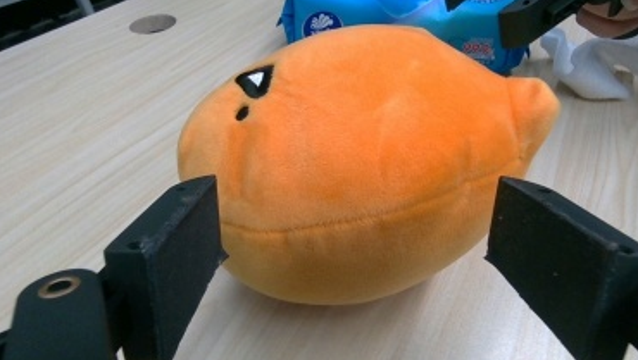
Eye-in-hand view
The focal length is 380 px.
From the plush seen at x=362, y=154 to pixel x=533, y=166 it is 18 centimetres.
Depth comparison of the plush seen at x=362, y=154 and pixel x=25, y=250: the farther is pixel x=25, y=250.
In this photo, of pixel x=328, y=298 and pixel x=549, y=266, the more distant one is pixel x=328, y=298.
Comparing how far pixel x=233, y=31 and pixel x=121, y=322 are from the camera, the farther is pixel x=233, y=31.
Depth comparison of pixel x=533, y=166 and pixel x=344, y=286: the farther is pixel x=533, y=166.
